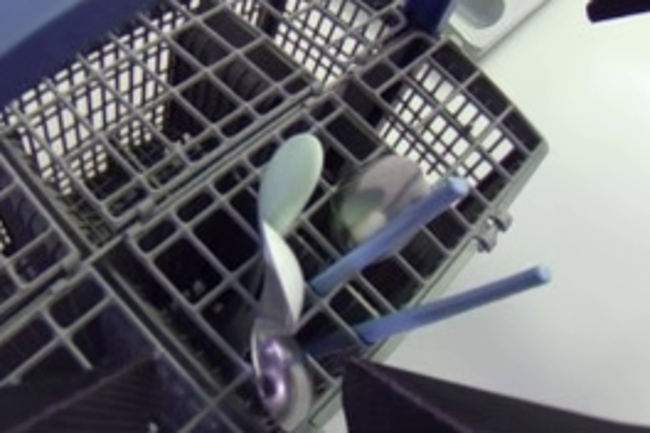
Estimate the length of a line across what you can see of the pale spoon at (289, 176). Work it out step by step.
Real size ≈ 2.4 cm
Opposite edges: (264, 221), (313, 136)
Size in pixels = √((313 − 264)² + (221 − 136)²) = 98 px
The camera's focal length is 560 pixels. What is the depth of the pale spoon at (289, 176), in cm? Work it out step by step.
Depth = focal length × real size / size in pixels = 560 × 2.4 / 98 = 13.7 cm
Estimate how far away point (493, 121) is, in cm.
19.9
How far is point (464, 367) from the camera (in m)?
0.282
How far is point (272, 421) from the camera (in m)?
0.134
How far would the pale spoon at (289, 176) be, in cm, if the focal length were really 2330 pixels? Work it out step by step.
Depth = focal length × real size / size in pixels = 2330 × 2.4 / 98 = 57.1 cm
